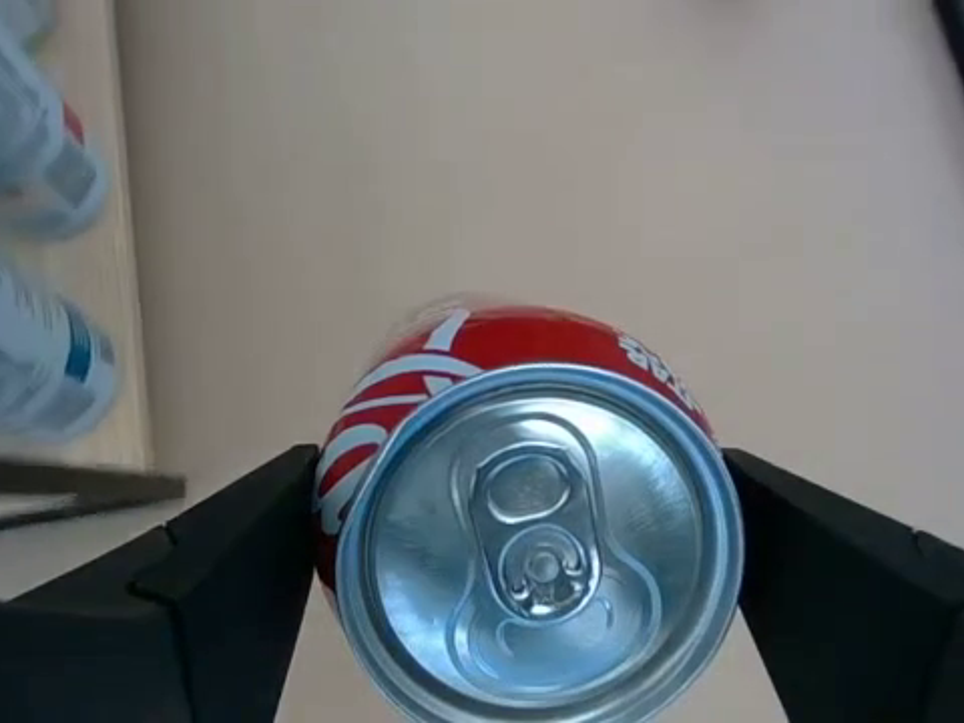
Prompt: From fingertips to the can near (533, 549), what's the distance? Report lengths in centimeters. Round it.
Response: Around 2 centimeters to the can near (533, 549).

